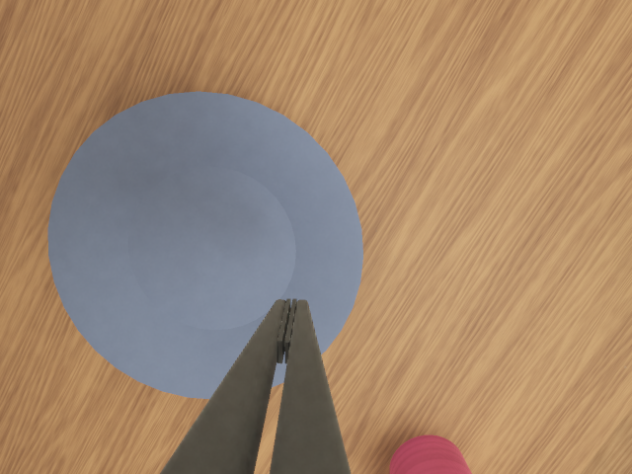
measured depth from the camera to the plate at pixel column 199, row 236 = 22cm
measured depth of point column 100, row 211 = 21cm
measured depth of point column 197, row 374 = 22cm
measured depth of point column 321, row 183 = 20cm
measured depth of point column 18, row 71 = 21cm
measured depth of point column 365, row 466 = 25cm
